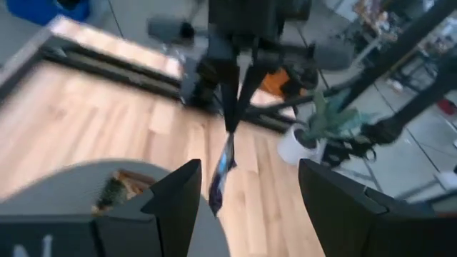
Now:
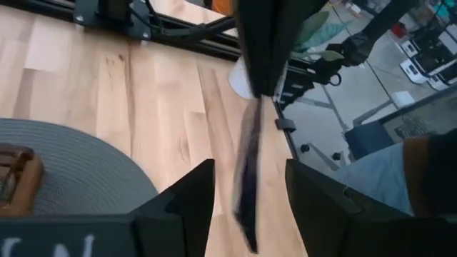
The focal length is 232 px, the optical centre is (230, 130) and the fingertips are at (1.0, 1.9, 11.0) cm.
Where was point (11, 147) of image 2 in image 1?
[148, 178]
